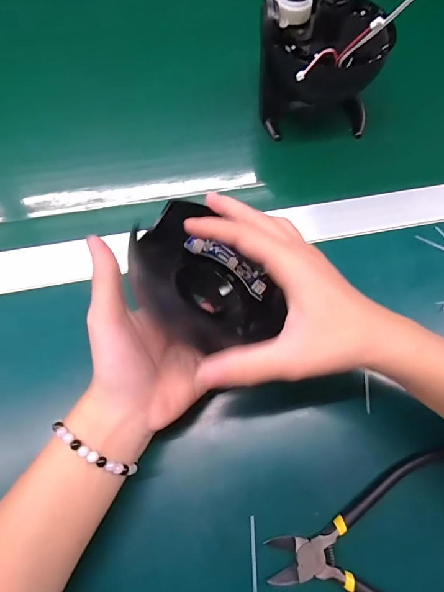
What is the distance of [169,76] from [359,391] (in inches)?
46.80

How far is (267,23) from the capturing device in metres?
0.309

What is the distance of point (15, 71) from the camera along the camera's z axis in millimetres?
1041

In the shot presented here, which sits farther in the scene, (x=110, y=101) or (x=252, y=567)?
(x=110, y=101)

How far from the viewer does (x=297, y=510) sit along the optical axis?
0.758 ft

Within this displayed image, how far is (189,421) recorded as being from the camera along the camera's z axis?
251mm

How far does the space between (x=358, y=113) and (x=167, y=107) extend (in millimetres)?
982

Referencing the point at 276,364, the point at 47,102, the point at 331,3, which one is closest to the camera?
the point at 276,364

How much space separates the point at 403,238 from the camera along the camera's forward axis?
1.026 ft

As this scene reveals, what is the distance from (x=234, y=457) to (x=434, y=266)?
0.241 metres

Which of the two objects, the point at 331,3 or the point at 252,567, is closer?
the point at 252,567

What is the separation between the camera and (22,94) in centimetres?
106.5

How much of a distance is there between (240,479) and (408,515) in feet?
0.407

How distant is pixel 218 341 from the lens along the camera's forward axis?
202 millimetres

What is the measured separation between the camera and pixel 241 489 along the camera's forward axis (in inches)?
9.35

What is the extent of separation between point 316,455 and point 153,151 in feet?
3.951

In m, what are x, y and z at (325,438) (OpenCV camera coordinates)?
(0.078, 0.108, 0.250)

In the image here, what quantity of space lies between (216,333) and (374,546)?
19.0cm

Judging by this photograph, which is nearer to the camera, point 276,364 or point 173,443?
point 276,364

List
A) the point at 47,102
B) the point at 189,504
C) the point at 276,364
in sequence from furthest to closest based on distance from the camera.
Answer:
the point at 47,102, the point at 189,504, the point at 276,364

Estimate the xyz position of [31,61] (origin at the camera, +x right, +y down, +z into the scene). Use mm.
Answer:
(-510, -629, 1052)

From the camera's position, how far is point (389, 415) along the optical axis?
0.251 metres

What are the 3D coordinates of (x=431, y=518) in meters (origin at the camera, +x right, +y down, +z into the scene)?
(0.149, 0.158, 0.226)
